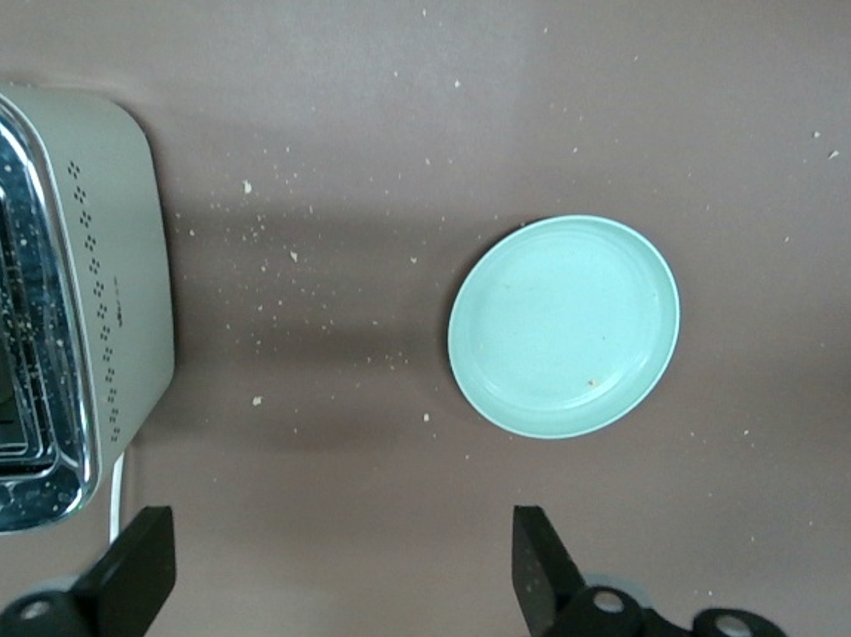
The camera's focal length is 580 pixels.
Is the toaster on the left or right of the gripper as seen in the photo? left
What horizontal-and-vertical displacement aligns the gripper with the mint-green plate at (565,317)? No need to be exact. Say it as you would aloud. right by seventeen centimetres, then up by two centimetres
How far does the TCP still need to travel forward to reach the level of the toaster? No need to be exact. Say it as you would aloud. twelve centimetres
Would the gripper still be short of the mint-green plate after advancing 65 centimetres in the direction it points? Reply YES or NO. NO
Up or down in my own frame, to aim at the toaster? up
